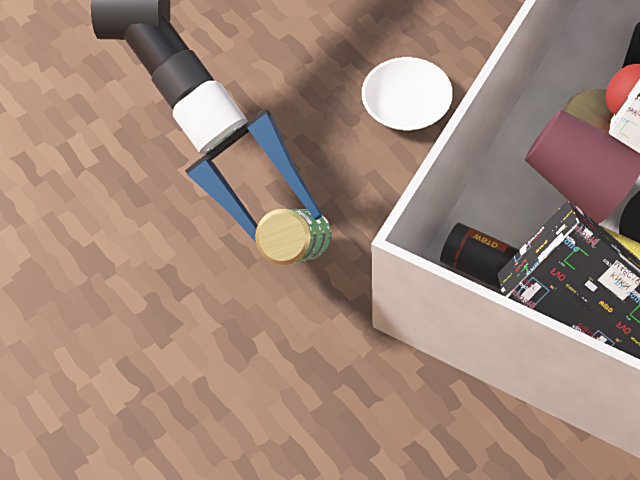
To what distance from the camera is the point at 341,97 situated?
1.364 m

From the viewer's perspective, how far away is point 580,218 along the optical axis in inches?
42.07

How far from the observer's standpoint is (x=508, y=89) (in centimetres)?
127.1

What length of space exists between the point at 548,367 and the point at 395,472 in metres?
0.183

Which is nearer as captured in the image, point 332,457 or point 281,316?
point 332,457

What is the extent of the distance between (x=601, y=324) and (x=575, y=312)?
2.7 cm

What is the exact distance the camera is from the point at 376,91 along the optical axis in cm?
135.2

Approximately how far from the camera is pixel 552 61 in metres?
1.373

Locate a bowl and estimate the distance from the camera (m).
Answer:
[407,93], 1.357 m

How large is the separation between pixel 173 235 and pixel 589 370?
1.578ft

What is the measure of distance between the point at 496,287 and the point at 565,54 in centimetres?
33.6

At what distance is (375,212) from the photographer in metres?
1.281

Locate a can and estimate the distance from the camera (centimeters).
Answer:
[292,236], 110.1 centimeters

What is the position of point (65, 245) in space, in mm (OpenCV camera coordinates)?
(-278, 6, 1278)

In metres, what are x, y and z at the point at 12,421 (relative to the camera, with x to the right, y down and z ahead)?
(-0.309, 0.182, 1.175)

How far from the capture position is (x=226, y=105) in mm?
1159

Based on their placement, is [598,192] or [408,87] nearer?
[598,192]

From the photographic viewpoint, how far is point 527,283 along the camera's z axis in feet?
3.507

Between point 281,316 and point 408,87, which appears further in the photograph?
point 408,87
